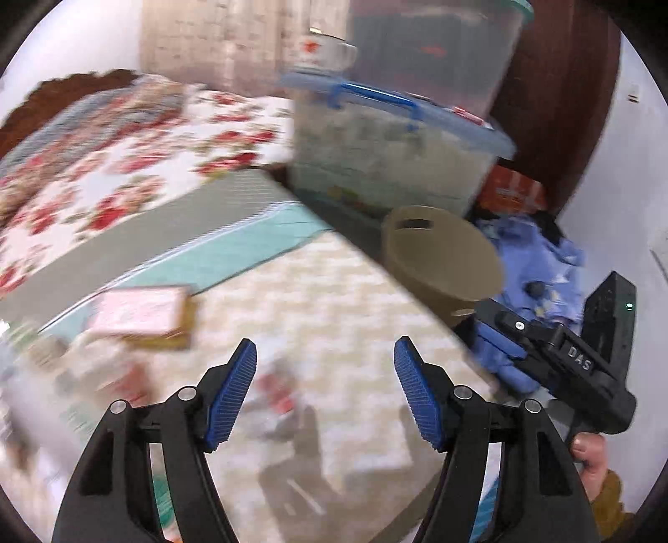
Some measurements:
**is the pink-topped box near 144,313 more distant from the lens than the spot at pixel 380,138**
nope

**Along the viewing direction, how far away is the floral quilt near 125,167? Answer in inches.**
The camera is 23.0 inches from the floral quilt near 125,167.

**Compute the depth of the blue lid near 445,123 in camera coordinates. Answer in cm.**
I'd say 30.7 centimetres.

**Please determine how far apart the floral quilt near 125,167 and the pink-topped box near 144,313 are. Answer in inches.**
About 29.8 inches, straight-line.

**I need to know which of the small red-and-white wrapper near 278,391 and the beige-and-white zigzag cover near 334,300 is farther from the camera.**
The more distant is the beige-and-white zigzag cover.

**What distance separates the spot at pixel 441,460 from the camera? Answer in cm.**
Roughly 16.0 centimetres from the viewpoint.

